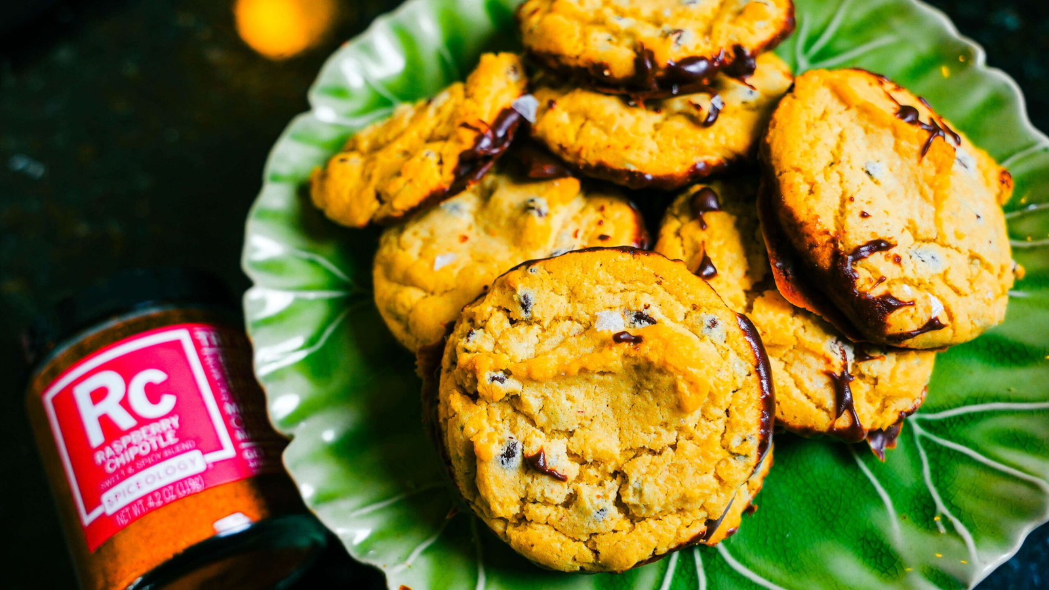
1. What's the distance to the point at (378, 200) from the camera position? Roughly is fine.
22 centimetres
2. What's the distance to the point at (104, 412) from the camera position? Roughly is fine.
22 centimetres
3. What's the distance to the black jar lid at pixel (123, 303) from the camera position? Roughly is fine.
23 centimetres
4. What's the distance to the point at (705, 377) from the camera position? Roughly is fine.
18 centimetres
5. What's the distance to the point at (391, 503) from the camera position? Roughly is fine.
22 centimetres
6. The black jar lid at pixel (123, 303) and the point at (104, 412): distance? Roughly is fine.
3 centimetres
